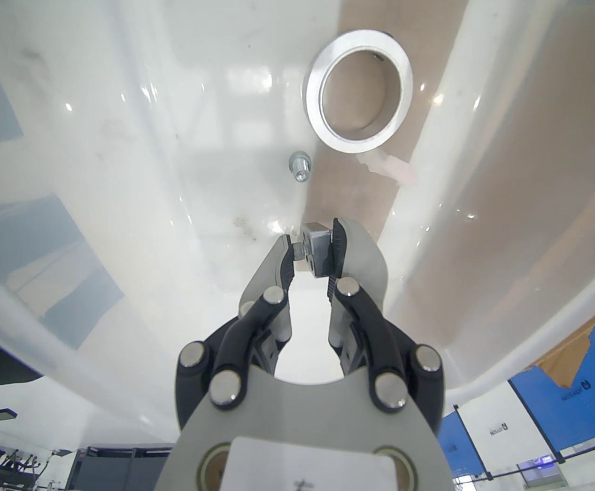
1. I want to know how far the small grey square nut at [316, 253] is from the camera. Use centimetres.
12.2 cm
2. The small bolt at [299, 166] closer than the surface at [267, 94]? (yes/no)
no
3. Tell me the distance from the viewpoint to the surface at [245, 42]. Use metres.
0.090 m
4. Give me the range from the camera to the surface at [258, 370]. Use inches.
2.6 in
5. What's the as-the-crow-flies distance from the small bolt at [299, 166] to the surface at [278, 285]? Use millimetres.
67 mm
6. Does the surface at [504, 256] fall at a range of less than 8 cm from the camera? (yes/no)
no
